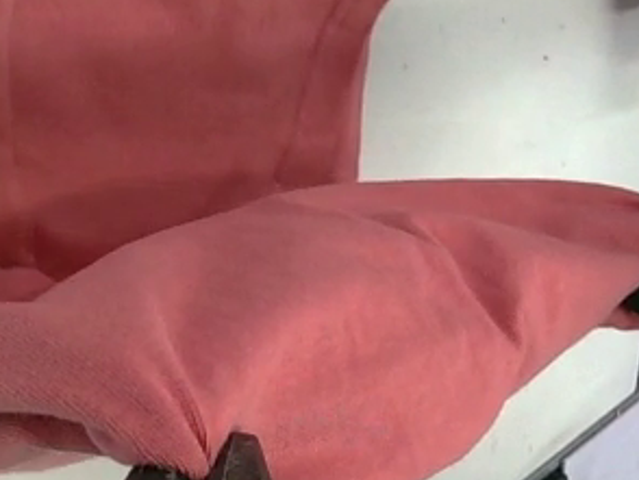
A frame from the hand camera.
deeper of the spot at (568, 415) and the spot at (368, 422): spot at (568, 415)
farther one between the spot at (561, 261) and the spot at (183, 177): spot at (183, 177)
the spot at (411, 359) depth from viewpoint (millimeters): 192
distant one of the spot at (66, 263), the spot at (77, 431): spot at (66, 263)
